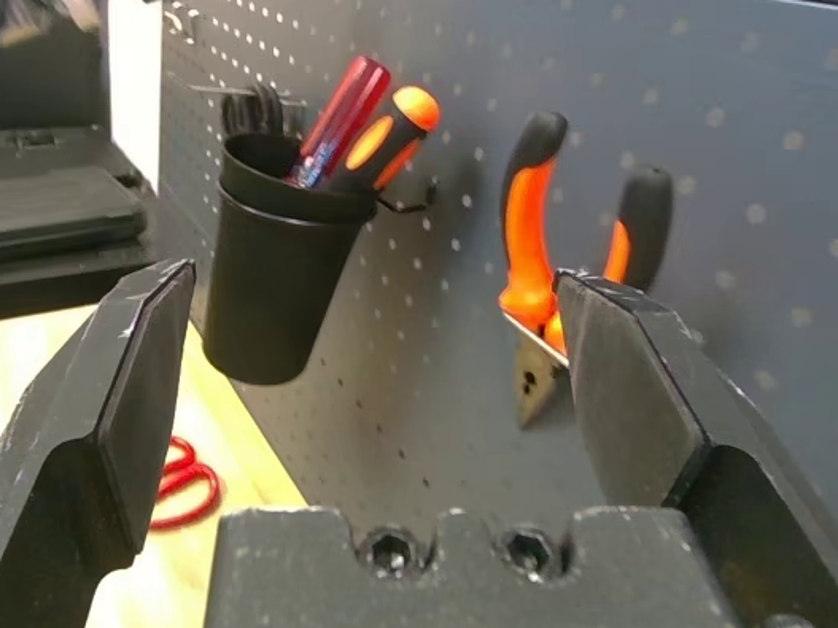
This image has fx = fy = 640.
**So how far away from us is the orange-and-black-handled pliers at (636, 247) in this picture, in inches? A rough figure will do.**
about 7 inches

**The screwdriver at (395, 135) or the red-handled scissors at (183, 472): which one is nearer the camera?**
the screwdriver

